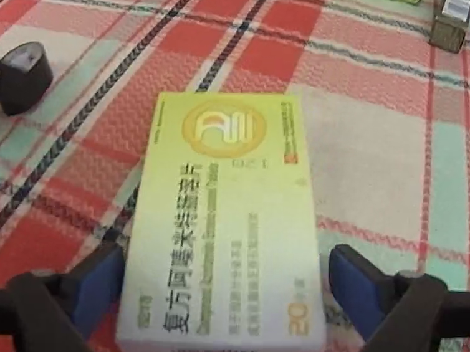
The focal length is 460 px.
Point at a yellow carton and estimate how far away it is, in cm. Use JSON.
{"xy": [221, 284], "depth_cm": 12.5}
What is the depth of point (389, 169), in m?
0.205
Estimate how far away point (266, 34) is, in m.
0.282
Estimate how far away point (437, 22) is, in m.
0.267
